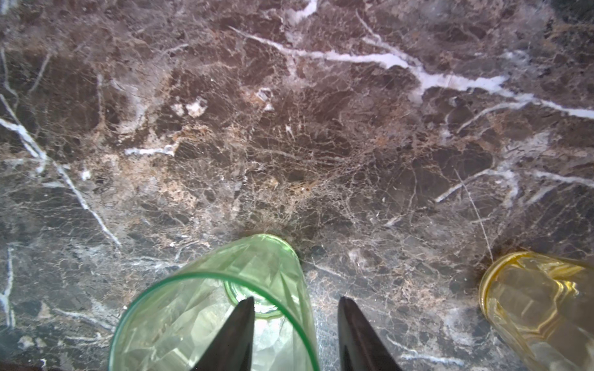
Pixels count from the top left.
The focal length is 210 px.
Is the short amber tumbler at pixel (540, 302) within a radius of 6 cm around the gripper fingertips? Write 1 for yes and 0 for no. 0
